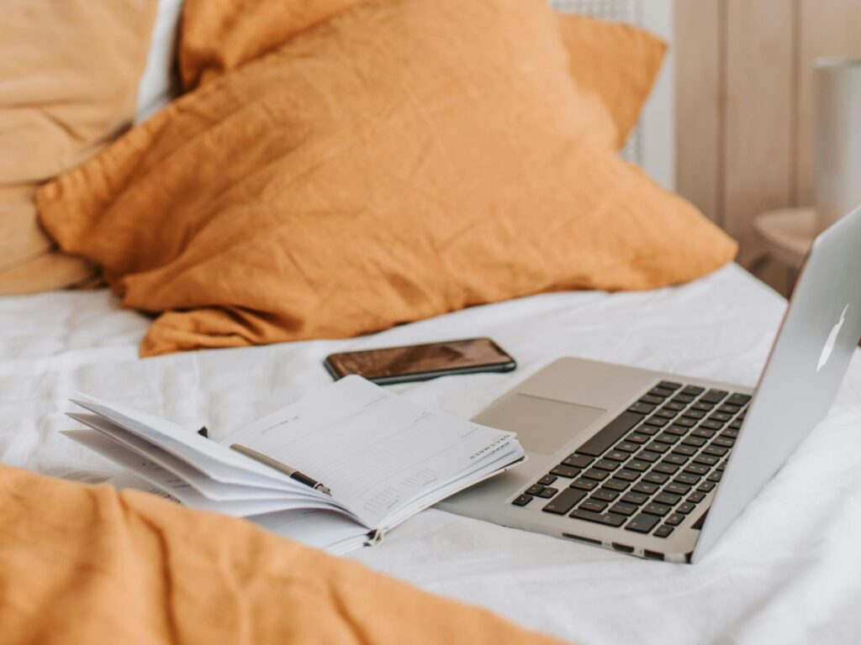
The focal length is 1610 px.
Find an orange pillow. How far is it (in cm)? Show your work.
Position in the image: (612, 65)
Endpoints: (581, 15), (640, 110)
Apparent span = sqrt((640 - 581)**2 + (110 - 15)**2) = 112 px
True span ~ 12.4 cm
Distance = focal length * true span / apparent span = 1610 * 12.4 / 112 = 178.2 cm
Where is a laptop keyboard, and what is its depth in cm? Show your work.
Position in the image: (647, 462)
Endpoints: (515, 505), (749, 401)
Apparent span = sqrt((749 - 515)**2 + (505 - 401)**2) = 256 px
True span ~ 16.8 cm
Distance = focal length * true span / apparent span = 1610 * 16.8 / 256 = 105.7 cm
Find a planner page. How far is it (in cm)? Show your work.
Position in the image: (372, 445)
Endpoints: (229, 435), (519, 456)
Apparent span = sqrt((519 - 229)**2 + (456 - 435)**2) = 291 px
True span ~ 19.3 cm
Distance = focal length * true span / apparent span = 1610 * 19.3 / 291 = 106.8 cm
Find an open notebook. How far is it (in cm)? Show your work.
Position in the image: (319, 444)
Endpoints: (67, 434), (518, 462)
Apparent span = sqrt((518 - 67)**2 + (462 - 434)**2) = 452 px
True span ~ 28.8 cm
Distance = focal length * true span / apparent span = 1610 * 28.8 / 452 = 102.6 cm
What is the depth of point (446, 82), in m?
1.475
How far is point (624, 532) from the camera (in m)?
0.969
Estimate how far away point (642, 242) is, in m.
1.480
